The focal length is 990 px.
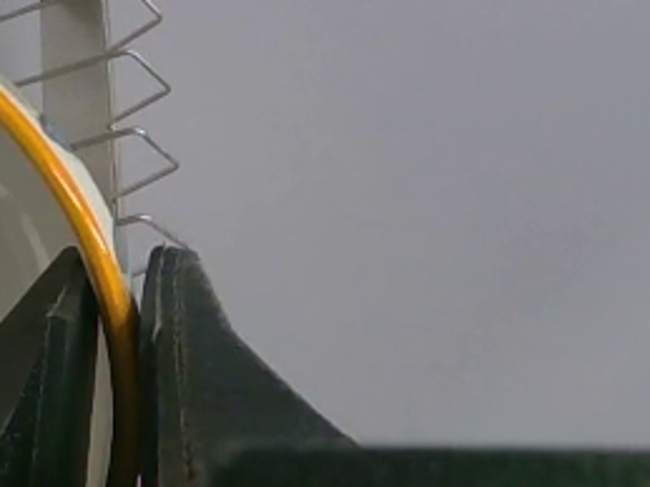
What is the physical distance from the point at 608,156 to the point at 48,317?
72.1 cm

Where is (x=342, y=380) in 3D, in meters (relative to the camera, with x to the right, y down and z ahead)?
(0.012, 0.113, 0.851)

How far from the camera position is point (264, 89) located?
867mm

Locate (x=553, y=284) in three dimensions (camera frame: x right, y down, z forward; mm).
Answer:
(172, 30, 797)

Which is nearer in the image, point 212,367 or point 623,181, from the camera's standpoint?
point 212,367

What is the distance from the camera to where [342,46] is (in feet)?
2.775

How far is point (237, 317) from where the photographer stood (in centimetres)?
87.8

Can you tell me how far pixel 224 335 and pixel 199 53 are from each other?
805 mm

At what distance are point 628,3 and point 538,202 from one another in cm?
16.5

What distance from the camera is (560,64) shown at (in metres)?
0.792

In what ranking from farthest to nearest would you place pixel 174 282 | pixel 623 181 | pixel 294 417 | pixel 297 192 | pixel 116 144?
pixel 297 192 > pixel 623 181 > pixel 116 144 > pixel 174 282 > pixel 294 417

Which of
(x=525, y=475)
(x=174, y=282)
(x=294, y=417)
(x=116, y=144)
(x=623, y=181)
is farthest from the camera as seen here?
(x=623, y=181)

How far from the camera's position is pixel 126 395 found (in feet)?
0.402

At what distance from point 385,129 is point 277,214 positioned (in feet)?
0.391

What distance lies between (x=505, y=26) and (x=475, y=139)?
0.093 meters

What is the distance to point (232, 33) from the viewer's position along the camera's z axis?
2.869ft

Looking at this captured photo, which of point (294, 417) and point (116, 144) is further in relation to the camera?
point (116, 144)

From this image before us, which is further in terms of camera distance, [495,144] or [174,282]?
[495,144]

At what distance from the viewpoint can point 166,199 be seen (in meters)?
0.897

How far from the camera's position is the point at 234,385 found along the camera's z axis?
9.2 centimetres

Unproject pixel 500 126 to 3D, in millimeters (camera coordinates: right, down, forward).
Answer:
(137, -94, 807)

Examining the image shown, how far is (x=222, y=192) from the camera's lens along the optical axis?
2.889 feet

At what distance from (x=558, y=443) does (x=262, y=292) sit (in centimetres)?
26.3
